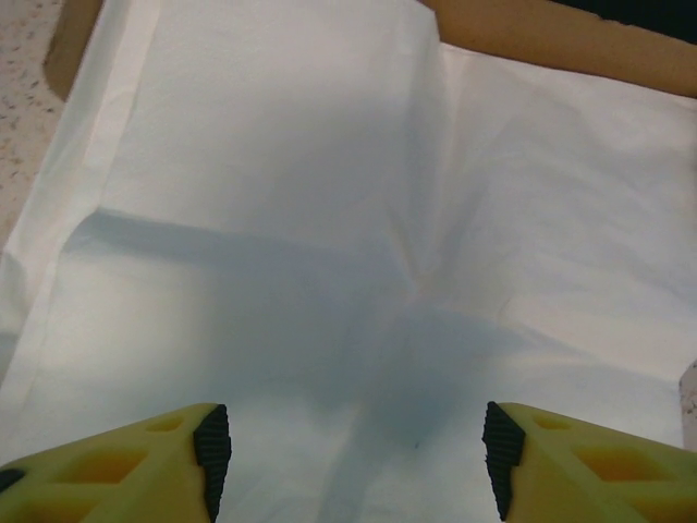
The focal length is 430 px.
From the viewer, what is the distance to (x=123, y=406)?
114mm

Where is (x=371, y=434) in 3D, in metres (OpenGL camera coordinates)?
(0.006, -0.046, -0.116)

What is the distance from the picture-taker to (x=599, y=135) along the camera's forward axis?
0.475ft

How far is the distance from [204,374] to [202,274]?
2.8cm

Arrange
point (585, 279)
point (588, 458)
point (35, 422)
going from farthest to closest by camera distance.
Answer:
1. point (585, 279)
2. point (35, 422)
3. point (588, 458)

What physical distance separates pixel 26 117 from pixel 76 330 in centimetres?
11.2

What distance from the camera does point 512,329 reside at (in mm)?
127

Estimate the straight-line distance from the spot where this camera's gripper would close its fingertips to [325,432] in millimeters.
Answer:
28

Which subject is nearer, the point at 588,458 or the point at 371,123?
the point at 588,458

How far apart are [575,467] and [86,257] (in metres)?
0.13

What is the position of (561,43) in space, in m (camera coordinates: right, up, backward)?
(0.072, 0.076, -0.144)

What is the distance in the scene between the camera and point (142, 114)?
0.428 ft

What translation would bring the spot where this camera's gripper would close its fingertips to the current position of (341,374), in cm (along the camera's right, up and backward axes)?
(-0.4, 0.4, -2.7)

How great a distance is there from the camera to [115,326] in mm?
117

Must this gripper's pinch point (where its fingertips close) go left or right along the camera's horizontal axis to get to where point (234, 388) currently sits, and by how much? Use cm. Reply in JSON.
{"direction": "left", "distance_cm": 3.3}

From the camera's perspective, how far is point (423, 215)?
0.13 metres

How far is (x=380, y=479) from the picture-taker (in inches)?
4.45

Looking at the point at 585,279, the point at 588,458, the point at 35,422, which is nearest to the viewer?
the point at 588,458

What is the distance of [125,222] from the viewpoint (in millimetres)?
123

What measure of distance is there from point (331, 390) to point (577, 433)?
0.209 feet

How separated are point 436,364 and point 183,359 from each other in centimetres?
7.1

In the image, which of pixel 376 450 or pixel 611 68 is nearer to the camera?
pixel 376 450

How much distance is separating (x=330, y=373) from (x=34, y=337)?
0.08 metres

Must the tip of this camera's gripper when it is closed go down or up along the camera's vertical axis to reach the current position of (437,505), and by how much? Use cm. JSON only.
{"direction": "down", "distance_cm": 2.9}

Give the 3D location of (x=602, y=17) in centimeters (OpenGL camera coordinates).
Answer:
(8.2, 8.1, -13.8)

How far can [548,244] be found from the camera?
0.13m
